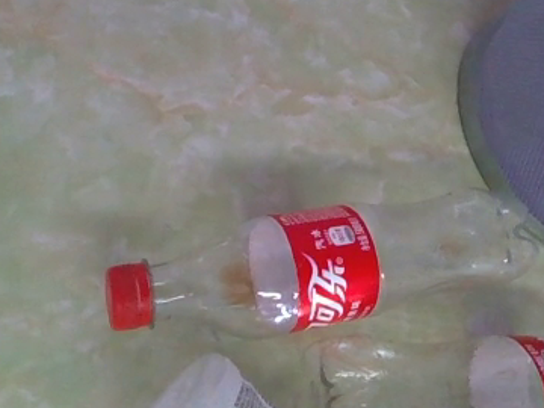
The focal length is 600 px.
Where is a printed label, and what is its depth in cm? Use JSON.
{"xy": [333, 247], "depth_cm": 29.2}
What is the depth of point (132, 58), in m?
0.359
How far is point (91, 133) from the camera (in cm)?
33.4
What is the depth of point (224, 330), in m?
0.291
